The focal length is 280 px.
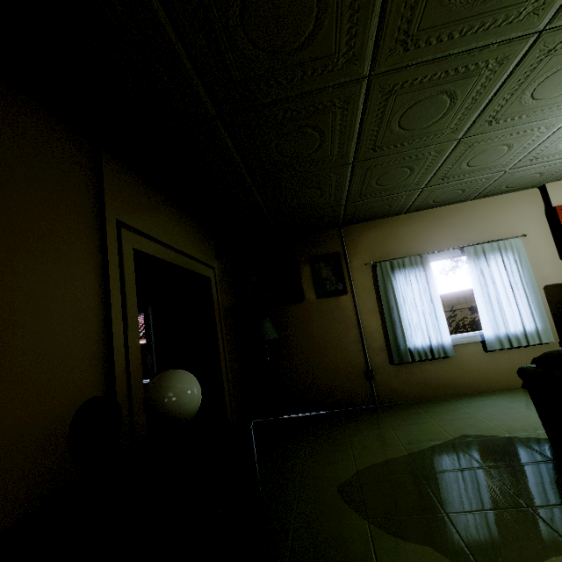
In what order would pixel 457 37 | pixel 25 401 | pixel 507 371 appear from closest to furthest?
1. pixel 25 401
2. pixel 457 37
3. pixel 507 371

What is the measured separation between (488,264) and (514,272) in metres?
0.35

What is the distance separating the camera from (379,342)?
4.29 meters

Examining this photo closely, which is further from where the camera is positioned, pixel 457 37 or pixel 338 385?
pixel 338 385

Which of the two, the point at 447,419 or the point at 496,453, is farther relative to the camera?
the point at 447,419

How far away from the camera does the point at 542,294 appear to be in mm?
4051

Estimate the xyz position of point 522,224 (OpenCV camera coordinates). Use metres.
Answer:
(3.62, -0.85, 4.22)

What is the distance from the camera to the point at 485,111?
7.52 feet

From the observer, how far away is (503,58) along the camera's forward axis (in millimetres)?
1803

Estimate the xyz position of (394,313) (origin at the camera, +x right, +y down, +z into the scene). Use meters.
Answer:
(1.72, 0.49, 4.26)

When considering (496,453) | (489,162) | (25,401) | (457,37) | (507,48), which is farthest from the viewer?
(489,162)

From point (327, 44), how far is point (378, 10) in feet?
0.88

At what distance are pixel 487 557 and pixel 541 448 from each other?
1.44 metres

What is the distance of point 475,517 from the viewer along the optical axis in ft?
5.75

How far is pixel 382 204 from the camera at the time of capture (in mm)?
3926

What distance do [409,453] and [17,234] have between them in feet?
11.0

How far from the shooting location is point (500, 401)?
3.55 metres

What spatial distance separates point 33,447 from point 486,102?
3562 millimetres

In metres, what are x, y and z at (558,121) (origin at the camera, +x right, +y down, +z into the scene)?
(2.58, -1.48, 2.61)

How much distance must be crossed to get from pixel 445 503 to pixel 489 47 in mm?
2947

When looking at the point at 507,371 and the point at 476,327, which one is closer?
the point at 507,371

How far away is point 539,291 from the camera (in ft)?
13.3

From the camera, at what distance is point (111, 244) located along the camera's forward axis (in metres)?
1.90
